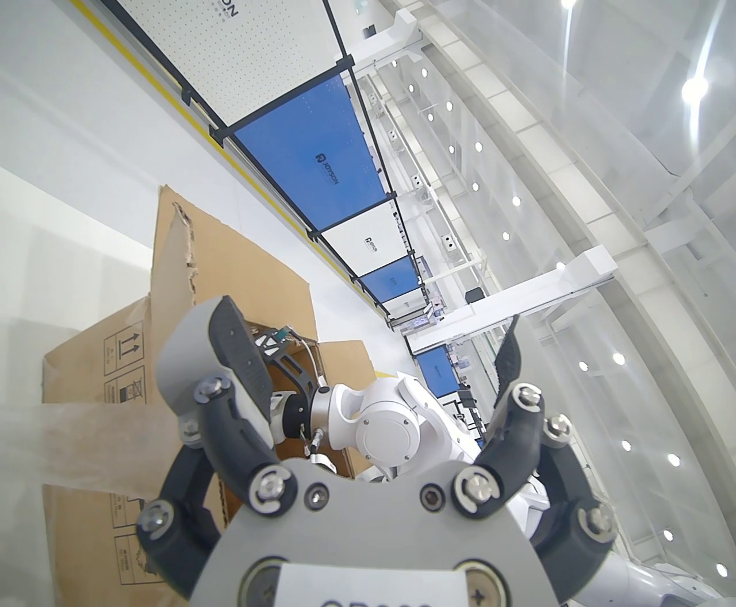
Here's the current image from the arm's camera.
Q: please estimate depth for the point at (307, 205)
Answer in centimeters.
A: 291.2 centimeters
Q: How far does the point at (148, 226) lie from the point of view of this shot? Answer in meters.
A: 1.193 meters
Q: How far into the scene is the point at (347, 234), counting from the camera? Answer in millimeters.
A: 3494 millimeters
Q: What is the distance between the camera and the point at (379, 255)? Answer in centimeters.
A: 407.1 centimeters
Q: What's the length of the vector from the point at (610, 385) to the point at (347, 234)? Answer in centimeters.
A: 595.0 centimeters
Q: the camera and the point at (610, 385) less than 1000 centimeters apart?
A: yes
